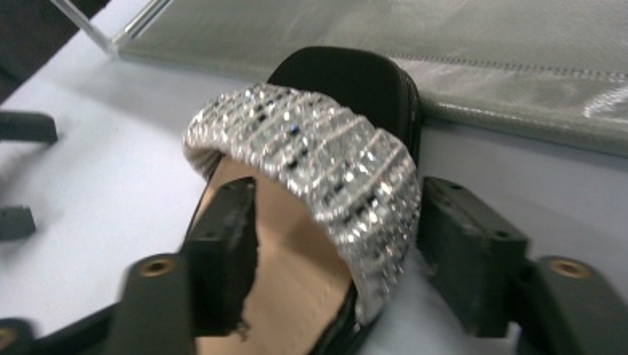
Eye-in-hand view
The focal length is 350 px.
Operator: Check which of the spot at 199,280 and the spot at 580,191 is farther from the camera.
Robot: The spot at 580,191
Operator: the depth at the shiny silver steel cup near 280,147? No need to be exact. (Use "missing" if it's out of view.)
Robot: missing
